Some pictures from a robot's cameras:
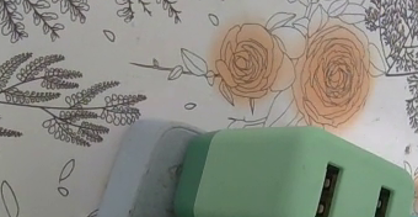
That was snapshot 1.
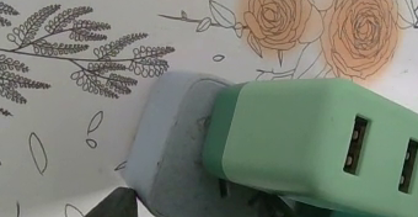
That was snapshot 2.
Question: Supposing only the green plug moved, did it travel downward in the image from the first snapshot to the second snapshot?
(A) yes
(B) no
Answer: (B)

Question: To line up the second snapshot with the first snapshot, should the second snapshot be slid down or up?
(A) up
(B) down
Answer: (B)

